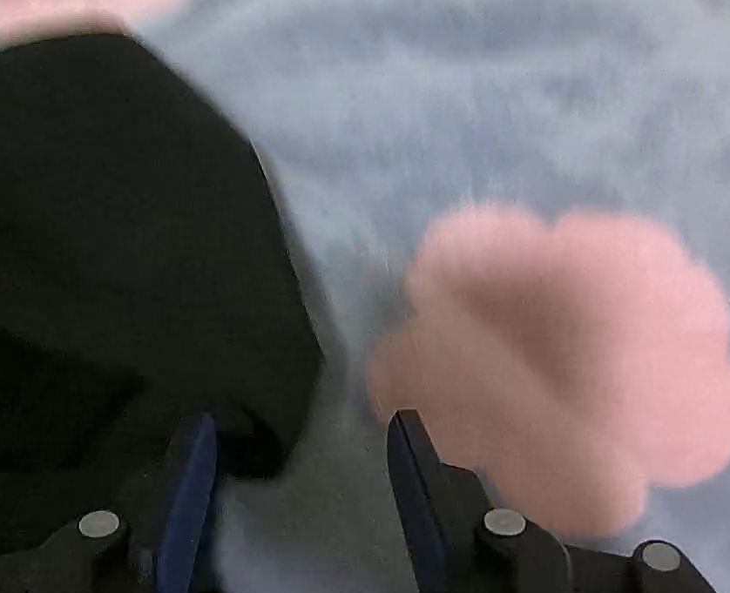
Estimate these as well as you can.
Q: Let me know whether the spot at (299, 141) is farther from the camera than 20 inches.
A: no
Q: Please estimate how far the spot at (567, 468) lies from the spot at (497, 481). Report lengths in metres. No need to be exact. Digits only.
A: 0.03
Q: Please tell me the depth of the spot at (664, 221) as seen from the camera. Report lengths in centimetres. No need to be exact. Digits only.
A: 22
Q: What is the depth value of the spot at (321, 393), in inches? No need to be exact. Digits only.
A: 8
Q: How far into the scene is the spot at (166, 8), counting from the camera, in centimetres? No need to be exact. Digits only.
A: 31
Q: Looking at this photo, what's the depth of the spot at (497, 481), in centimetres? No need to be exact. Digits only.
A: 18
